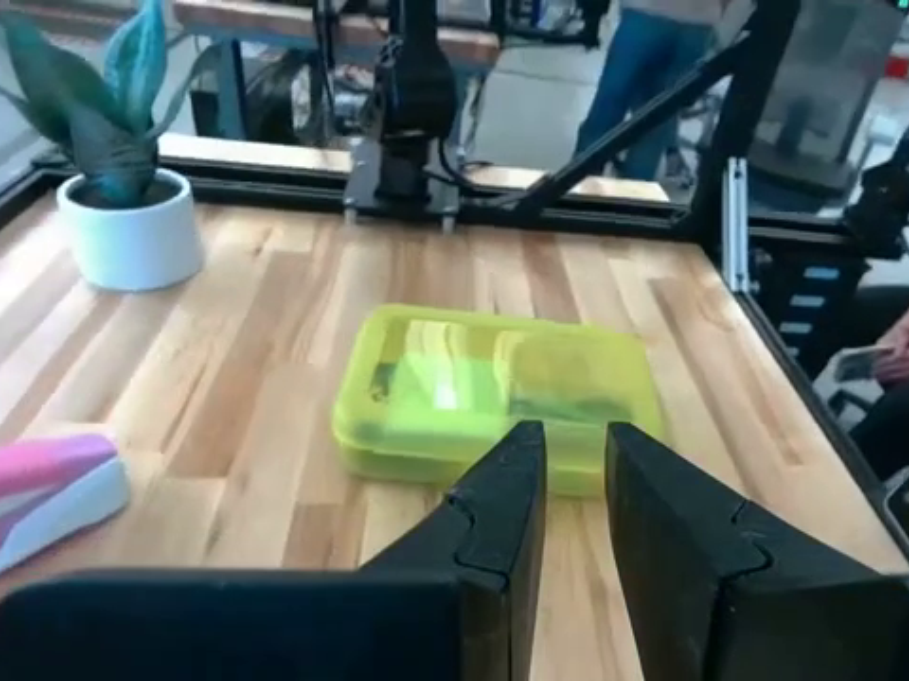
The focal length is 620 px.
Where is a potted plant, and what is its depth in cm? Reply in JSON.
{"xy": [118, 190], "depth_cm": 48.9}
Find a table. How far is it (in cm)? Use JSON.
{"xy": [724, 398], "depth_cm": 51.8}
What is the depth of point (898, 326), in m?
1.347
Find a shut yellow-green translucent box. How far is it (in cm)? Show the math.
Pixel: (495, 386)
Edge pixels: (340, 387), (663, 417)
Size in the image = sqrt((663 - 340)^2 + (417 - 387)^2) = 324 px
Real size ≈ 22.0 cm
Depth = focal length * real size / size in the image = 620 * 22.0 / 324 = 42.1 cm
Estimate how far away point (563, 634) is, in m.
0.334
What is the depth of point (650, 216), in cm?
75.4
